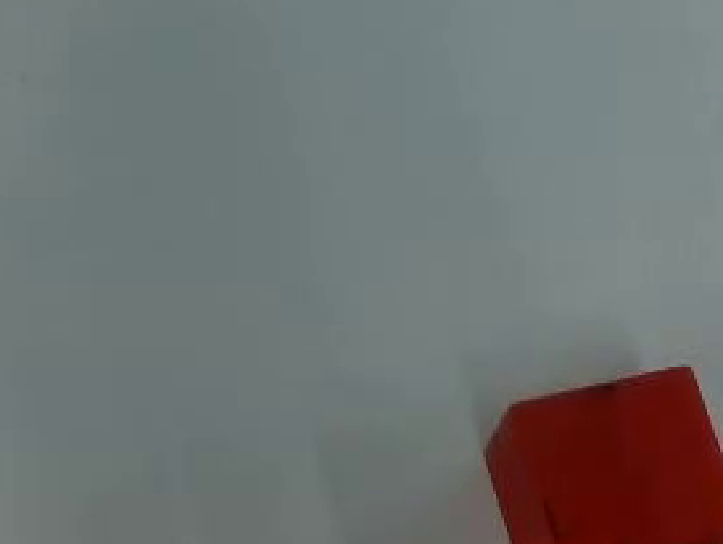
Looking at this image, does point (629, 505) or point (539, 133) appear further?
point (539, 133)

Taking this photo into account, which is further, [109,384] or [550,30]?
[550,30]

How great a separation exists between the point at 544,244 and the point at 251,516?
123 millimetres

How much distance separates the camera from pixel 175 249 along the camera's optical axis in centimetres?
48.9

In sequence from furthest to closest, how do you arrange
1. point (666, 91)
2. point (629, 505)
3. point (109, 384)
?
point (666, 91) > point (109, 384) > point (629, 505)

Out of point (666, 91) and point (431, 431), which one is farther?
point (666, 91)

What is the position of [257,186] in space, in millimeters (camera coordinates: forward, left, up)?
(498, 32, 27)

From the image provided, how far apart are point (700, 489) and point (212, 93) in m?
0.196

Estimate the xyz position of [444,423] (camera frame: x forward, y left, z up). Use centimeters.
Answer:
(47.3, -2.4, -4.4)

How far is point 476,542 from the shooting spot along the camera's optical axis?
18.12 inches

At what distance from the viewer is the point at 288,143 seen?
0.504m

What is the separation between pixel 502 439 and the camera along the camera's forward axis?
444 millimetres

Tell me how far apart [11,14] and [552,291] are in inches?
7.67

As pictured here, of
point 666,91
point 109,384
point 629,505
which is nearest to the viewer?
point 629,505

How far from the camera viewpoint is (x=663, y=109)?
0.516 meters

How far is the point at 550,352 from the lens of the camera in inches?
19.01

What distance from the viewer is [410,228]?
0.496 meters

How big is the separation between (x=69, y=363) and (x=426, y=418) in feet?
0.350

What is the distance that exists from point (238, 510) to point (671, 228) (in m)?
0.158

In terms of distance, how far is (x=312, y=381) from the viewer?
1.560ft

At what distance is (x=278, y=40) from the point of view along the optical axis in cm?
51.8

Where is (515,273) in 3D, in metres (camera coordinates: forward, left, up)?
(0.492, -0.047, 0.000)

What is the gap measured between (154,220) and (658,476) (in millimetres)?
171
